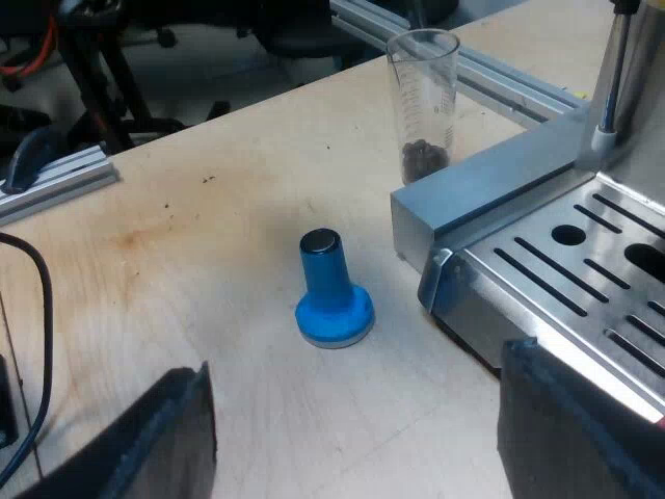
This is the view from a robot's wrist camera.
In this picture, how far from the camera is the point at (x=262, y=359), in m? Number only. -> 0.401
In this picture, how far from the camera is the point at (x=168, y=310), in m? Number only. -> 0.445
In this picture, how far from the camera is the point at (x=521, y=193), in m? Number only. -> 0.420
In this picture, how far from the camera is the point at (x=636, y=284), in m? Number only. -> 0.335
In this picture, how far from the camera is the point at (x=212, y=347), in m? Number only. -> 0.414
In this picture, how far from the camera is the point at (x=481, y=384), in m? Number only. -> 0.367
